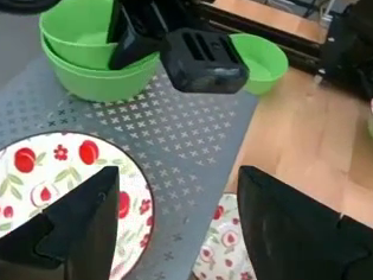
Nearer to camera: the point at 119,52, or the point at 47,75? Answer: The point at 119,52 is nearer the lens.
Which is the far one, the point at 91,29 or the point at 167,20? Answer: My answer is the point at 91,29.
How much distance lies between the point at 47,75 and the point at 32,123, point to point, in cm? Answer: I get 6.7cm.
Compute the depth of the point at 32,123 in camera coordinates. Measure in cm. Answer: About 33.7cm.
